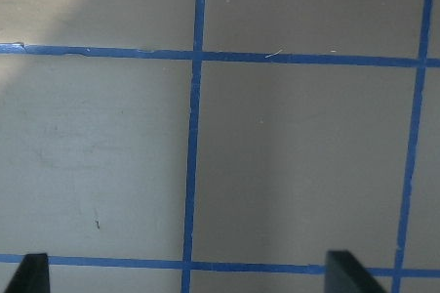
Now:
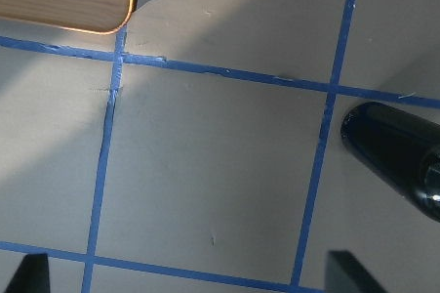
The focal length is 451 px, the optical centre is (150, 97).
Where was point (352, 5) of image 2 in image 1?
out of view
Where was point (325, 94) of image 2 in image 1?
[190, 62]
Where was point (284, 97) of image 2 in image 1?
[149, 70]
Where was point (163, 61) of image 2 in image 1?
[21, 46]
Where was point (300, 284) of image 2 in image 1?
[193, 259]
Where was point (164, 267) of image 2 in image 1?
[53, 256]
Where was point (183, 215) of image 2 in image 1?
[65, 202]
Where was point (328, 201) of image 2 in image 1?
[209, 171]
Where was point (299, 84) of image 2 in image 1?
[162, 55]
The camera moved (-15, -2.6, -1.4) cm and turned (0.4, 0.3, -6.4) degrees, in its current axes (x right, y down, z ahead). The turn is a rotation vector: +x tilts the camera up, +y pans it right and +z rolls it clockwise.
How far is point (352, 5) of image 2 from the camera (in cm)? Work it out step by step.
In image 1: out of view, so can't triangulate
Estimated depth ~ 49.0 cm
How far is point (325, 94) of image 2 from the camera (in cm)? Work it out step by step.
In image 1: (190, 62)
Lens distortion: small
With the camera's turn undone = (190, 62) rotated by (-0.4, -0.3, 6.4) degrees = (191, 70)
Parallax in x = 191 - 325 = -134 px
Pixels from centre = 191 - 150 = 41 px
Depth = (focal length * move right - pixels from centre * move ahead) / parallax = (451 * (-15) - 41 * (-1.4)) / (-134) = (-6765 - (-57.4)) / (-134) = -6707.6 / (-134) = 50.1 cm
